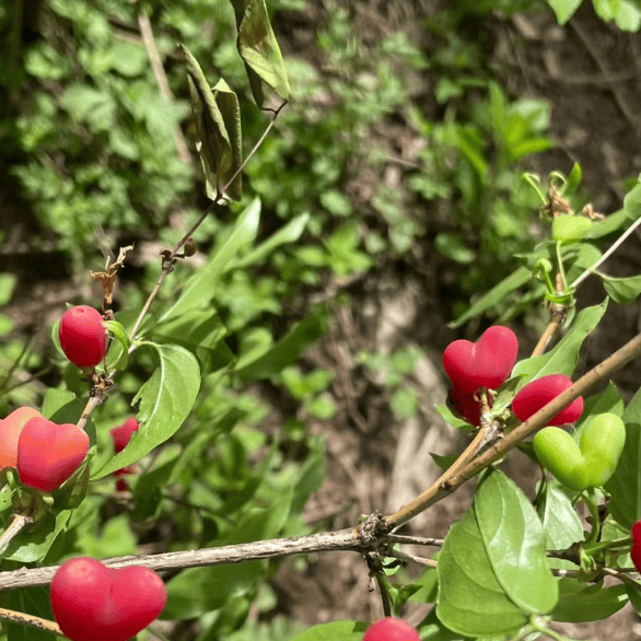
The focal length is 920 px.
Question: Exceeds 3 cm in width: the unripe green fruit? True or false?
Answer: False

